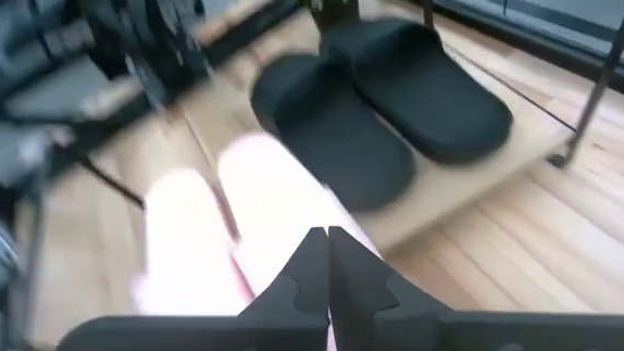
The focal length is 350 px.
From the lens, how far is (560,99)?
38.2cm

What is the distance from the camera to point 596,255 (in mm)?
292

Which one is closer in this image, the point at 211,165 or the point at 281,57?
the point at 281,57

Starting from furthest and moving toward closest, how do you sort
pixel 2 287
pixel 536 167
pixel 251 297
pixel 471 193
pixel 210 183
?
pixel 2 287 → pixel 210 183 → pixel 536 167 → pixel 471 193 → pixel 251 297

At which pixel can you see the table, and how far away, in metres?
(428,211), 0.305 metres

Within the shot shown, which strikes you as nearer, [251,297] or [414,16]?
[251,297]

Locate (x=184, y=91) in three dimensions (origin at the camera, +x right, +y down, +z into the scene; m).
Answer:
(-0.228, -0.149, 0.617)

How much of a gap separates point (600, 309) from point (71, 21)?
0.559 m

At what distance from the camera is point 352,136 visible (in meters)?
0.338

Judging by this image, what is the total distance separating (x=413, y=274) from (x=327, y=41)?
0.261 metres

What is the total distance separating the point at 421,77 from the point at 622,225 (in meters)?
0.210

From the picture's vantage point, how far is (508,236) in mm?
319

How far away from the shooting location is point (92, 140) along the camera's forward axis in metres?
0.605

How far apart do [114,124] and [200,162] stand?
21.7 cm

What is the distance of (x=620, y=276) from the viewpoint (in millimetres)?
280

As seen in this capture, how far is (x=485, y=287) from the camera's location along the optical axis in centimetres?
30.2

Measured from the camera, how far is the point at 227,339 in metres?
0.035

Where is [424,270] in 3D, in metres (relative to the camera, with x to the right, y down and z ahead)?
(0.103, 0.087, 0.325)
